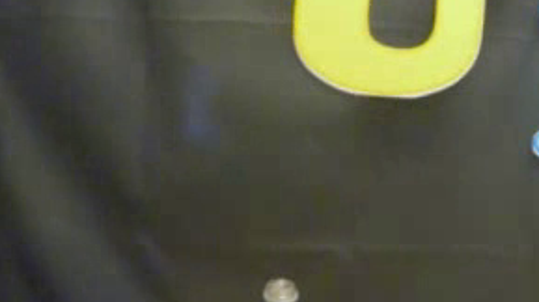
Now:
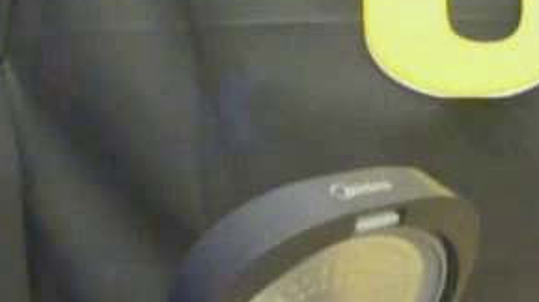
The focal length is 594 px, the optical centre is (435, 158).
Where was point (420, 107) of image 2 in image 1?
[339, 102]
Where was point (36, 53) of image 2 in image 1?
[13, 32]
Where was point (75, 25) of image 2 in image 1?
[49, 10]
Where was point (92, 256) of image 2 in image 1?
[42, 216]
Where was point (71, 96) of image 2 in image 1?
[40, 72]
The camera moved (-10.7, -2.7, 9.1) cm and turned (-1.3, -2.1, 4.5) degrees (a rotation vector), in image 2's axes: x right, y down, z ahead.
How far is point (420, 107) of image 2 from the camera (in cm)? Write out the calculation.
In image 1: (339, 102)
Lens distortion: too large to triangulate
Estimated depth ≈ 84.3 cm
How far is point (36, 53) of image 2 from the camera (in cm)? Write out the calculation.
In image 1: (13, 32)
Lens distortion: too large to triangulate
Estimated depth ≈ 77.6 cm
